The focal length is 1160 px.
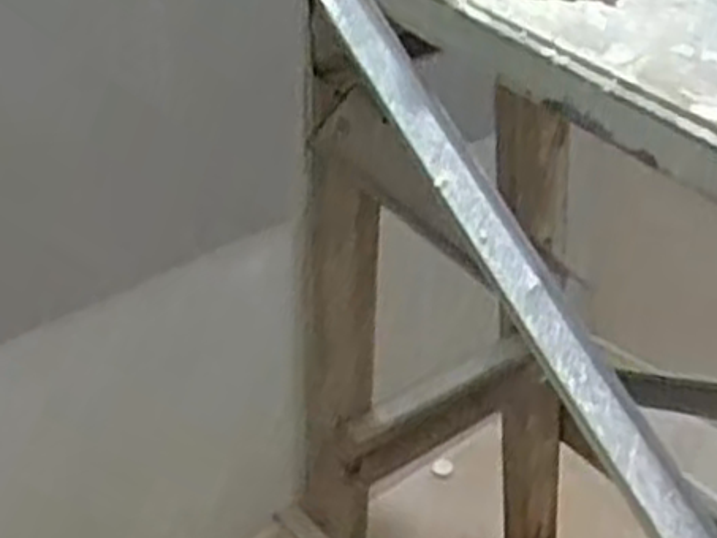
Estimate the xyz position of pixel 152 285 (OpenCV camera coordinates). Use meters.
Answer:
(-0.263, 0.022, 1.555)

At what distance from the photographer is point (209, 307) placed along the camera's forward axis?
5.186 feet

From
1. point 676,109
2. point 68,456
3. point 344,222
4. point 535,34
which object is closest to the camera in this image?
point 676,109

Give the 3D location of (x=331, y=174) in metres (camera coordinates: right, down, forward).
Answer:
(-0.022, -0.083, 1.033)

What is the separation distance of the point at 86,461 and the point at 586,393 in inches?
39.06

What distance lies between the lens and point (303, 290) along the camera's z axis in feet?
3.655

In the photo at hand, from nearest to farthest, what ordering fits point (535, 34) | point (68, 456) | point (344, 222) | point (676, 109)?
point (676, 109), point (535, 34), point (344, 222), point (68, 456)

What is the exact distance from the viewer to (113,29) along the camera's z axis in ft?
4.704

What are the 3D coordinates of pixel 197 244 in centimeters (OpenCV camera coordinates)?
(-21.0, -3.2, 157.7)

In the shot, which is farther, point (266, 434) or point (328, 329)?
point (266, 434)

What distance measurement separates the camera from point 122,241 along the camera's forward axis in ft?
5.145

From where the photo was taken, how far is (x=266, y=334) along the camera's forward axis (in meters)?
1.608

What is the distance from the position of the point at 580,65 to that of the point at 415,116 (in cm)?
16.1

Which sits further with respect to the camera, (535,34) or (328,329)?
(328,329)

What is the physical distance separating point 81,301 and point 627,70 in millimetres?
1027

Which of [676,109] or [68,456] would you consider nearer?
[676,109]

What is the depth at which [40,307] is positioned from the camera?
1.561 meters

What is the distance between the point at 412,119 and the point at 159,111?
718mm

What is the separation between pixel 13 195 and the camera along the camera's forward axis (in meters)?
1.506

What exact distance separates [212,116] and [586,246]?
54.8 centimetres

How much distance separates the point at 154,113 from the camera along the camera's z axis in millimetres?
1490

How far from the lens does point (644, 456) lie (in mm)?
760

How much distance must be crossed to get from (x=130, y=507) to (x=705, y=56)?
3.820 feet
